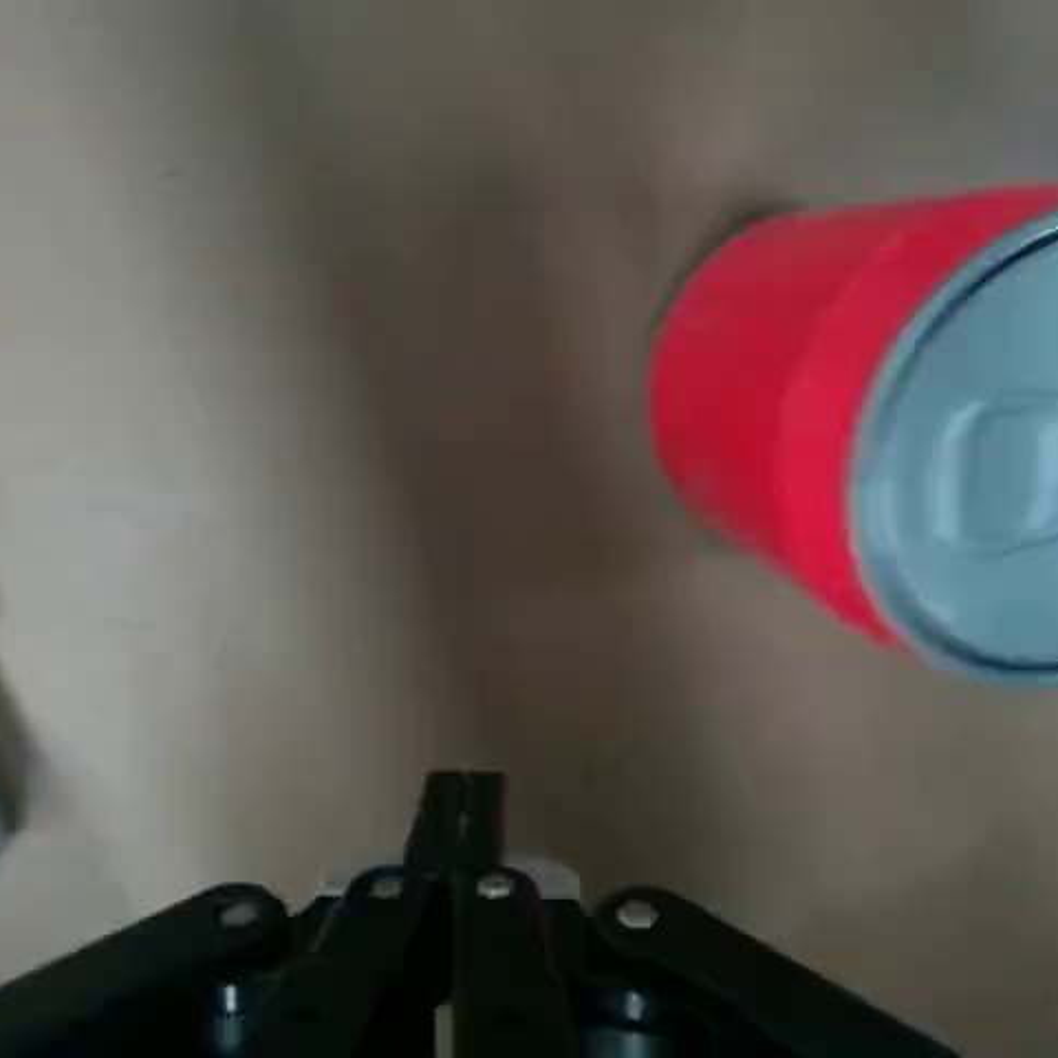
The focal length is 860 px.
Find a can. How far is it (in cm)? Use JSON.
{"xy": [937, 402], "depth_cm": 27.9}
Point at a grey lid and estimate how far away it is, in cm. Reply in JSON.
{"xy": [1034, 457], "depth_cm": 29.1}
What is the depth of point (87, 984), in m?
0.090
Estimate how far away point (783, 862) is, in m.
0.567
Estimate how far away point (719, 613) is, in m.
0.505
